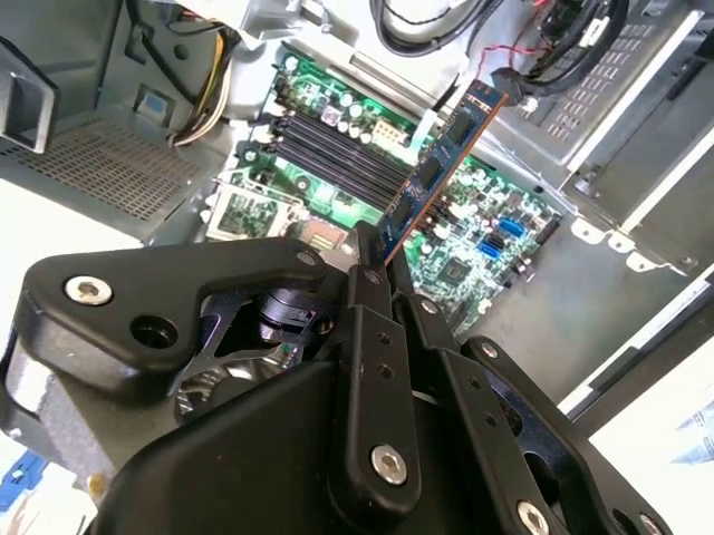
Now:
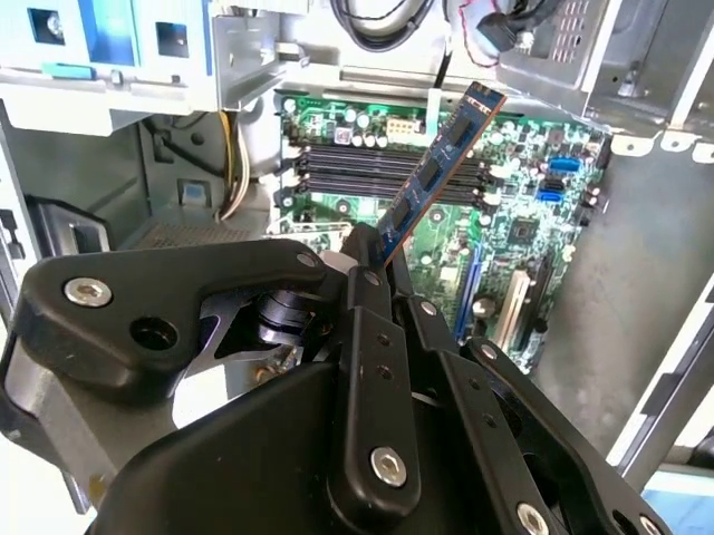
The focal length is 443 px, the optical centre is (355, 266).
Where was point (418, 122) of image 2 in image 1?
[405, 134]
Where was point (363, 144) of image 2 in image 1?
[346, 132]
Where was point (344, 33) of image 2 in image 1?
[370, 20]
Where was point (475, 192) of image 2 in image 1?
[429, 220]
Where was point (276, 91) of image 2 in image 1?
[282, 44]
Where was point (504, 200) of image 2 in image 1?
[450, 237]
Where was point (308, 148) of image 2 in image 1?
[292, 113]
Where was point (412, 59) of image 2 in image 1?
[420, 75]
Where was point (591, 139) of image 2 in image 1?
[541, 215]
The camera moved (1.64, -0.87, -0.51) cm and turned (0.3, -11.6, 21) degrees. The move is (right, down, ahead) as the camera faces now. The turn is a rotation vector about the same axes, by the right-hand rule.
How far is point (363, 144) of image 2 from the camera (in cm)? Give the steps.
Match in image 1: (346, 132)
Lens distortion: small
Without the rotation = (346, 132) rotated by (-0.3, 11.6, -21) degrees = (387, 130)
Shift in x = 387 - 363 = 24 px
Pixels from centre = 387 - 355 = 32 px
Depth = (focal length · move right - pixels from centre · move ahead) / shift = (443 · 1.64 - 32 · (-0.51)) / 24 = (726.52 - (-16.32)) / 24 = 742.84 / 24 = 31.0 cm
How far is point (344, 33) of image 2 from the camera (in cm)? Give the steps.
Match in image 1: (370, 20)
Lens distortion: small
Without the rotation = (370, 20) rotated by (-0.3, 11.6, -21) degrees = (369, 16)
Shift in x = 369 - 344 = 25 px
Pixels from centre = 369 - 355 = 14 px
Depth = (focal length · move right - pixels from centre · move ahead) / shift = (443 · 1.64 - 14 · (-0.51)) / 25 = (726.52 - (-7.14)) / 25 = 733.66 / 25 = 29.3 cm
